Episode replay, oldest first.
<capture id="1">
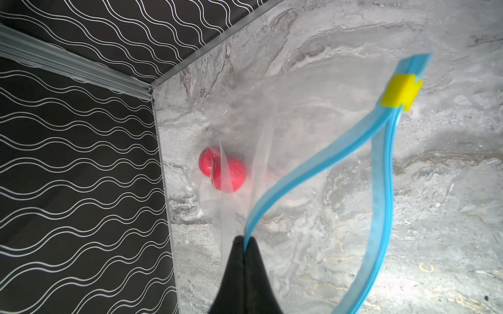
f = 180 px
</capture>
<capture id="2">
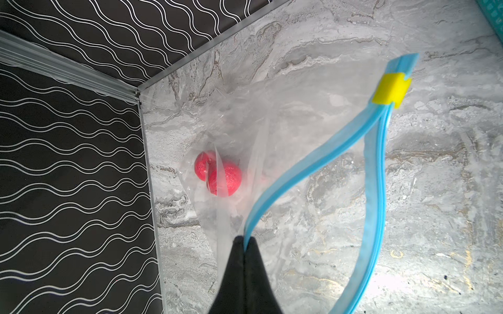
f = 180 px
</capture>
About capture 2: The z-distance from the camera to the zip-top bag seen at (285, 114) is 33.8 centimetres.
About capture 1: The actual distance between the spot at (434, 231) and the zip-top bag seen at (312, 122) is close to 20.8 centimetres.
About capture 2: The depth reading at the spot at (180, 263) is 40.0 centimetres.
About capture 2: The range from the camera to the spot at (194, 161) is 41.0 centimetres.
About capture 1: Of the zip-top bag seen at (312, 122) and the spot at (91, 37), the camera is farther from the spot at (91, 37).
